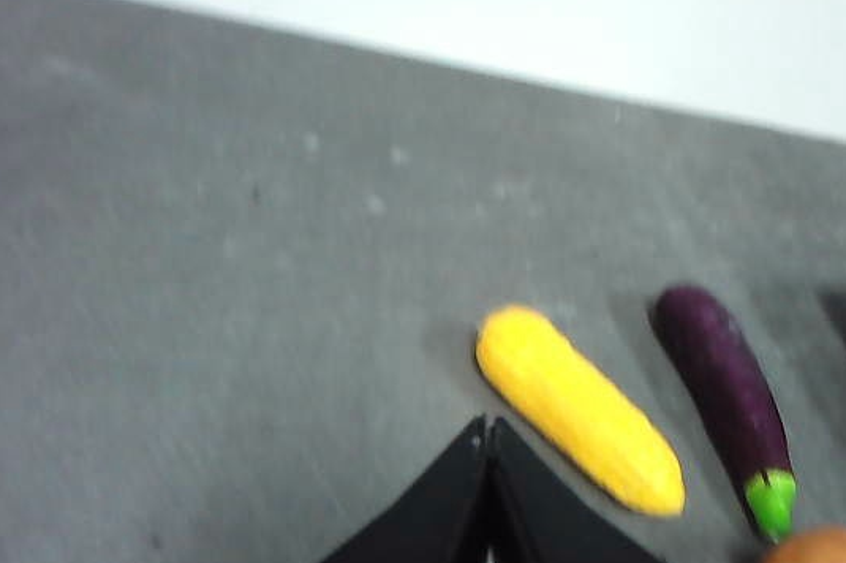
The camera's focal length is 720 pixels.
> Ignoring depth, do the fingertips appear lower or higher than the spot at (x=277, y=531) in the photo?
Higher
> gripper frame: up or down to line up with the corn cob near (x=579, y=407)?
Down
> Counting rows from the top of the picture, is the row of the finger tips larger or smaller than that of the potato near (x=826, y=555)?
Smaller
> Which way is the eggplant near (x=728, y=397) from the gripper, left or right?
Right
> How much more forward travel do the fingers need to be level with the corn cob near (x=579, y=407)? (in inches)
7.7 in
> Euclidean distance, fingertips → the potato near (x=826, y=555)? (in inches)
9.2 in
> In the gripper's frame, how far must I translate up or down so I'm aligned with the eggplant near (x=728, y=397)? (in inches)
Down 4.7 in
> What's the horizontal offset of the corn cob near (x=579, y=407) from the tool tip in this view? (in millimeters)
Right 45 mm
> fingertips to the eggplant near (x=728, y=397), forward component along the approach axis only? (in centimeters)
23.8 cm
